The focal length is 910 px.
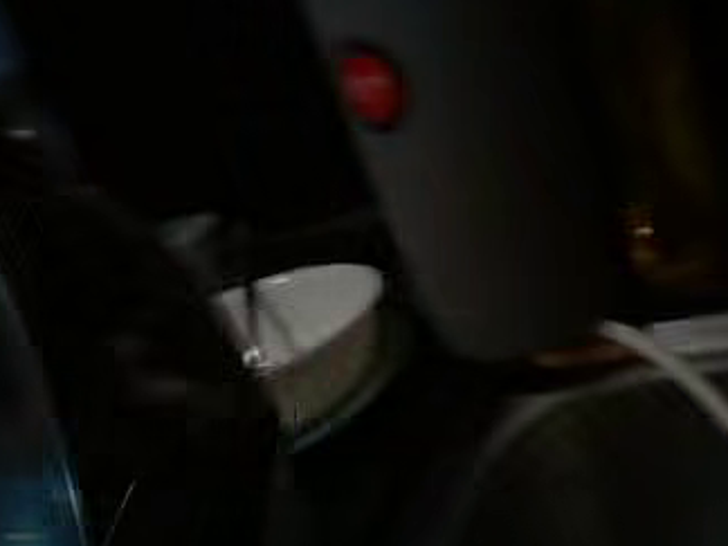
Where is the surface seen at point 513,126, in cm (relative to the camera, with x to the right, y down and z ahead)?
(7.4, -7.2, 44.6)

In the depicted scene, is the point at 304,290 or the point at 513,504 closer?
the point at 513,504

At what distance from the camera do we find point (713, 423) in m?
0.469

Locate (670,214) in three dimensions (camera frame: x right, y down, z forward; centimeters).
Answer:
(17.1, -3.3, 49.3)

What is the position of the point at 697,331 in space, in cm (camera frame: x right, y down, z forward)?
(18.2, 3.2, 47.8)

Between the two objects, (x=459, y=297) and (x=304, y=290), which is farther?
(x=304, y=290)

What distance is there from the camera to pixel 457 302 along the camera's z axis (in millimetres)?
489

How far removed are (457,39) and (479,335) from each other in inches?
6.22

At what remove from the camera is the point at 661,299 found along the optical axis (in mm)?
501

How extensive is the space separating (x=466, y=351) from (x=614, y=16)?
19.3cm

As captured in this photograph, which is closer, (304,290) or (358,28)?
(358,28)

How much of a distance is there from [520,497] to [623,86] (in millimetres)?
220

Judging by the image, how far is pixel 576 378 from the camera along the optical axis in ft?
1.627

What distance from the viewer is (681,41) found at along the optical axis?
1.530 ft

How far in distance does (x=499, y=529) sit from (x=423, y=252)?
150 millimetres

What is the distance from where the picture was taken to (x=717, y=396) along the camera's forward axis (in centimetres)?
46.4

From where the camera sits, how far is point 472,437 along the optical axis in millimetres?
472

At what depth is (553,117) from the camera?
0.453 m

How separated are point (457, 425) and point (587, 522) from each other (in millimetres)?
93

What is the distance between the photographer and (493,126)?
0.444 metres

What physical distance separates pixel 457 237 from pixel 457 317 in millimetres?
48
